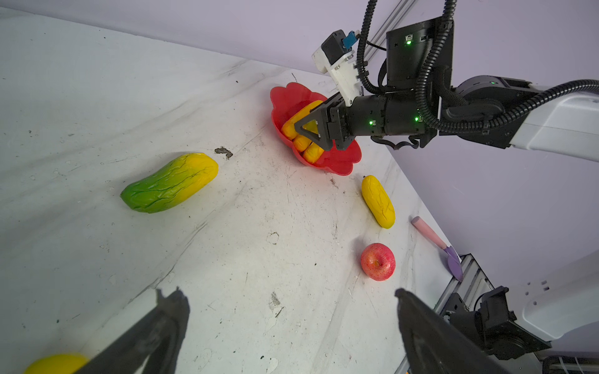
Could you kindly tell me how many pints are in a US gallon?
8 pints
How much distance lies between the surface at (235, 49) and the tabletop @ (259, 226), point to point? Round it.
18 inches
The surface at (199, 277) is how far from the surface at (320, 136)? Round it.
10 inches
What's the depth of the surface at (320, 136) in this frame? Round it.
14 inches
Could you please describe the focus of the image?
The tabletop is fairly sharp, while the dark gripper fingers at the bottom edge are blurry.
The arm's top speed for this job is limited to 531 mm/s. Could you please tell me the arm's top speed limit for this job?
531 mm/s
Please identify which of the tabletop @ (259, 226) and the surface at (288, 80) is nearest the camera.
the tabletop @ (259, 226)
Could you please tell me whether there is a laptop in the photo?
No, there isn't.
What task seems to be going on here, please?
Moving yellow items with a red bowl
